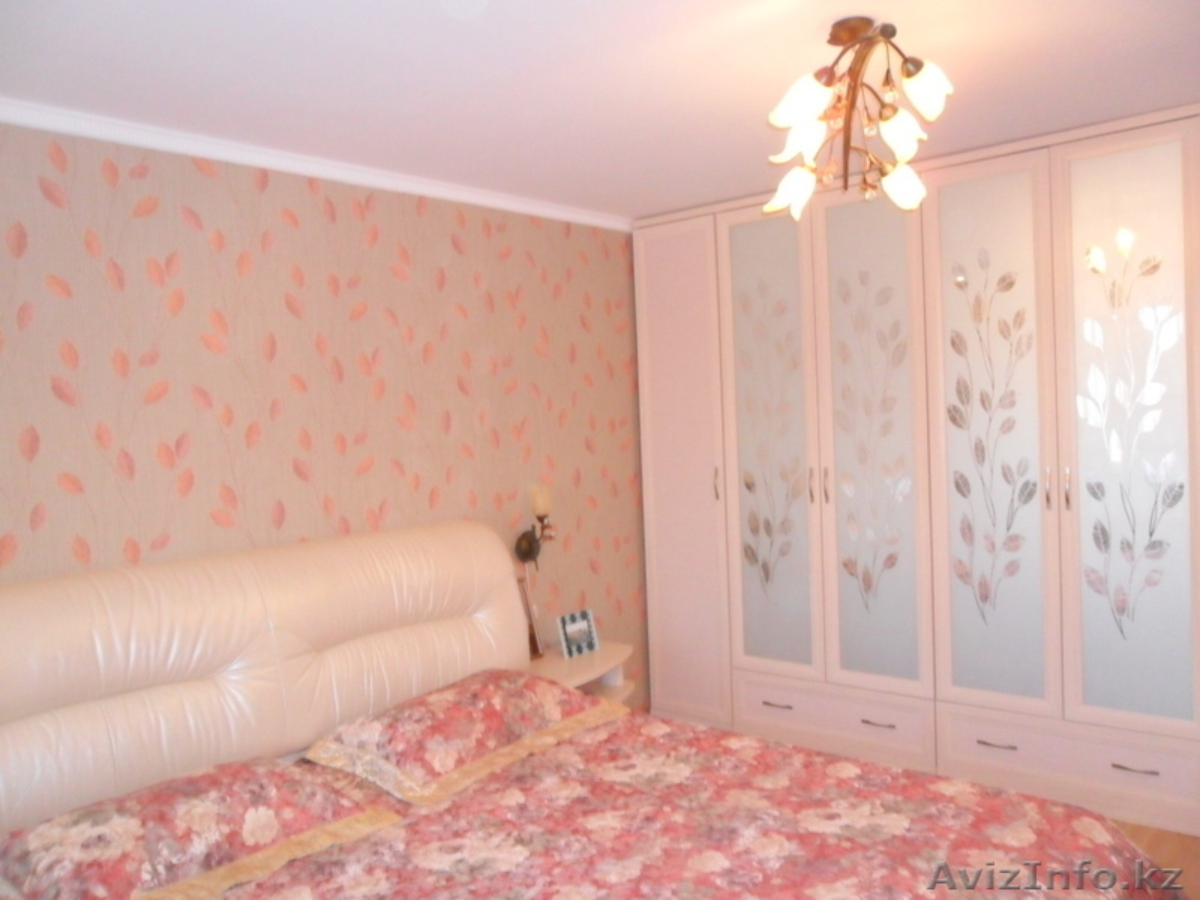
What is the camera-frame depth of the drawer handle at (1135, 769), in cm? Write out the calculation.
Opposite edges: (1111, 765), (1160, 775)
Actual size across the view ≈ 18.1 cm
Apparent size = √((1160 - 1111)² + (775 - 765)²) = 50 px
Focal length ≈ 940 px
Depth = focal length × actual size / apparent size = 940 × 18.1 / 50 = 340.3 cm
